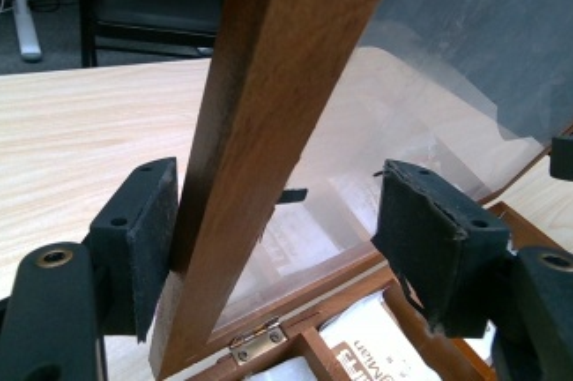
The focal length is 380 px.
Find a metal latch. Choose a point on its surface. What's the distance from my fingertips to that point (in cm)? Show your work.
Where the fingertips would meet: at (281, 195), depth ≈ 11.4 cm
Metal latch: at (258, 341), depth ≈ 15.6 cm
Ahead = object depth - fingertip depth = 15.6 - 11.4 = 4.2 cm
Right of the fingertips ≈ -0.6 cm
Down from the fingertips ≈ 6.3 cm
Straight-line distance = √(ahead² + right² + down²) = √(4.2² + (-0.6)² + 6.3²) = 7.6 cm
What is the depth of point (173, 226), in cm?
8.9
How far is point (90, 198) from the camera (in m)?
0.254
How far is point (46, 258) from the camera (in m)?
0.065
